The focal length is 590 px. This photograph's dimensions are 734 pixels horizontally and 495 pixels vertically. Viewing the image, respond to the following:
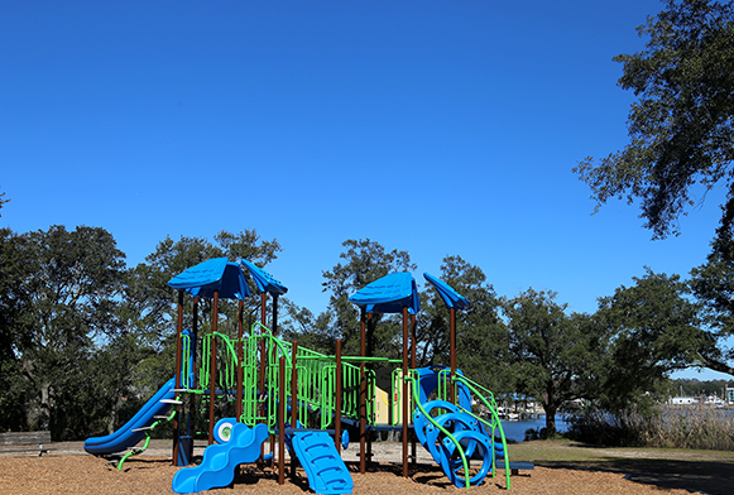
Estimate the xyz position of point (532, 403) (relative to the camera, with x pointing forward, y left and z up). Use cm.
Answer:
(2905, -810, -764)

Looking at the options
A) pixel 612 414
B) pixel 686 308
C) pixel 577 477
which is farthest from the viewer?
pixel 612 414

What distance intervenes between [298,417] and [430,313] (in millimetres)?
15443

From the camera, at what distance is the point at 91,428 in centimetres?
2777

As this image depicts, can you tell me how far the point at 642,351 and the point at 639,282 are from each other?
3.13m

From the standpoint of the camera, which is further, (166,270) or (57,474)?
(166,270)

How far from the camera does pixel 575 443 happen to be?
76.4 ft

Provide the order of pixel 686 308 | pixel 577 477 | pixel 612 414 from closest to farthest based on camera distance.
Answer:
pixel 577 477, pixel 686 308, pixel 612 414

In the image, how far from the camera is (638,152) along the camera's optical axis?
37.7 ft

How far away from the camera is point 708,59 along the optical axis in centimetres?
957

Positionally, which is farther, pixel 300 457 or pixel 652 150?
pixel 652 150

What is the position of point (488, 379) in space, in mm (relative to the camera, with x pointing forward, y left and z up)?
(23348, -4774, -5198)

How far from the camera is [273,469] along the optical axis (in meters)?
11.1

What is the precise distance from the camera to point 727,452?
55.9 feet

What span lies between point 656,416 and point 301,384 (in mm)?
16821

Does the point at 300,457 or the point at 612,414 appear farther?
the point at 612,414

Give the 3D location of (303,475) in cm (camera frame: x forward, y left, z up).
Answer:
(1051, 112, -405)

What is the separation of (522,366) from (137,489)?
1953 cm

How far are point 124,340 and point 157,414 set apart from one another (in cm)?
1444

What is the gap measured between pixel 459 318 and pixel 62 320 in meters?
16.7

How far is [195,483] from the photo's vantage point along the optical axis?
8.43 meters

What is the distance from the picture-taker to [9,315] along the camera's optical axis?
24200 mm

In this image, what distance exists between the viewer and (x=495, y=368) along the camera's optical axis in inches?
953
